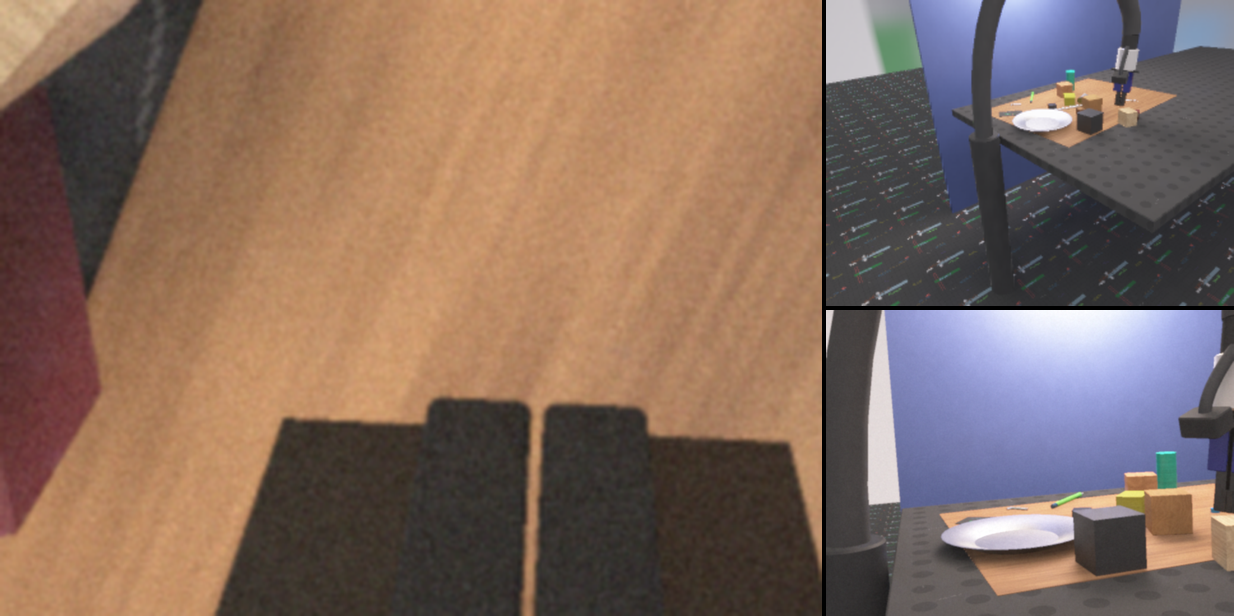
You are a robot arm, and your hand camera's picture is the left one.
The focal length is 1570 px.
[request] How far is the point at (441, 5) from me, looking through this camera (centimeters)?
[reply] 13.0 centimeters
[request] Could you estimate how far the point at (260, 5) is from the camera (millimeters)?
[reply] 131 millimeters
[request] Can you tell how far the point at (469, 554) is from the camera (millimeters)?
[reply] 83 millimeters
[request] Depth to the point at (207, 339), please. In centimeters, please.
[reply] 14.2 centimeters
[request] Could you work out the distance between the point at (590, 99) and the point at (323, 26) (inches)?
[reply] 0.9 inches
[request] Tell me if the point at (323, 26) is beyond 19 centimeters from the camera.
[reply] no
